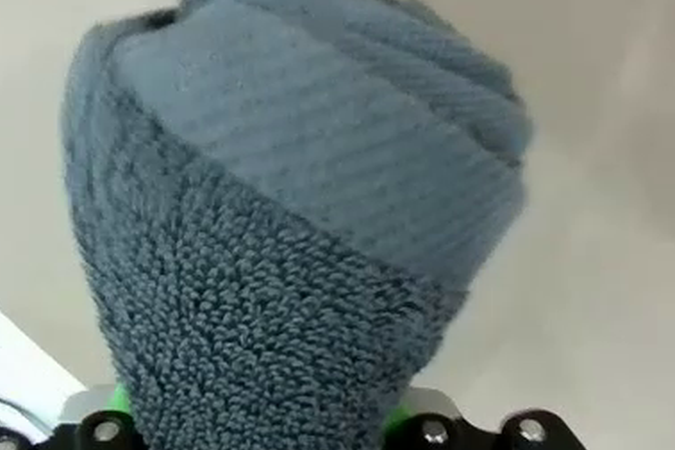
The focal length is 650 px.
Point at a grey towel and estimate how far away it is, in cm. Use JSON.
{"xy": [295, 150], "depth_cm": 8.5}
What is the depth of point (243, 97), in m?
0.086
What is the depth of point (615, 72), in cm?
20.0
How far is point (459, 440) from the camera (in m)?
0.101
